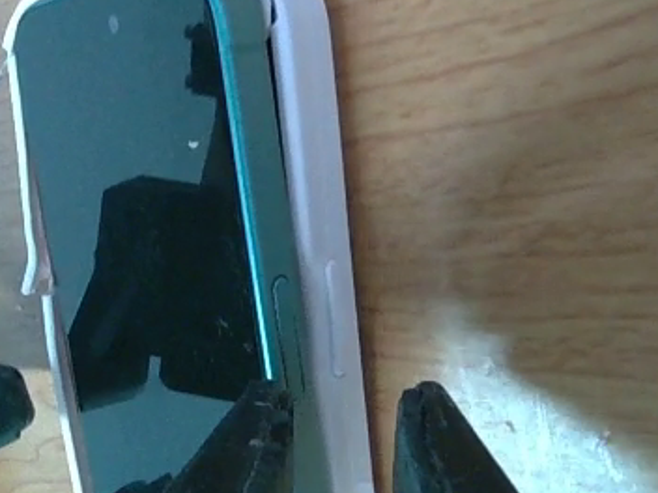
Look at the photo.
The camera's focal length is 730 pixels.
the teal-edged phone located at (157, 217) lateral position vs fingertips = left by 3.1 centimeters
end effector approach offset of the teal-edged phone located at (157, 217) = 3.2 centimeters
